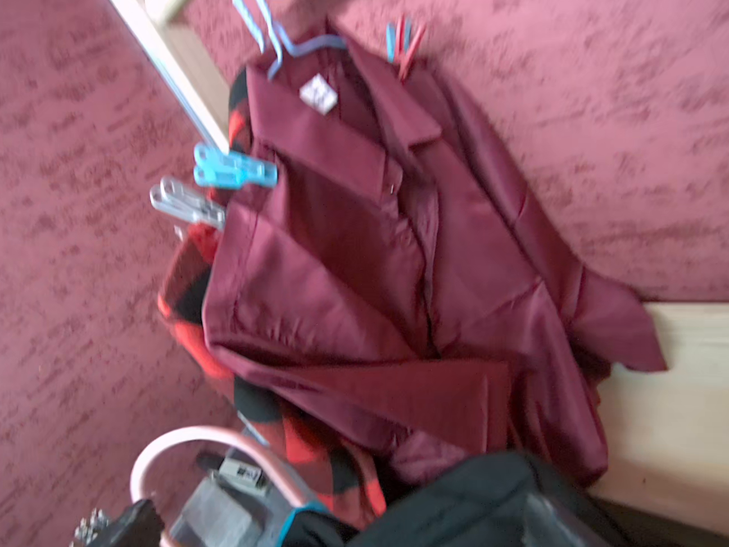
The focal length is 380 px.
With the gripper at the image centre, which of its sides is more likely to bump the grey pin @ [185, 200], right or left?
Left.

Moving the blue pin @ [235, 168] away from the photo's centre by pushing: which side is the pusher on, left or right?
Right.

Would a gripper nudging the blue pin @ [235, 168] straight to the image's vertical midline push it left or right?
Right.

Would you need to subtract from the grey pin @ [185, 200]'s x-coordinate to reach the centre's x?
No.

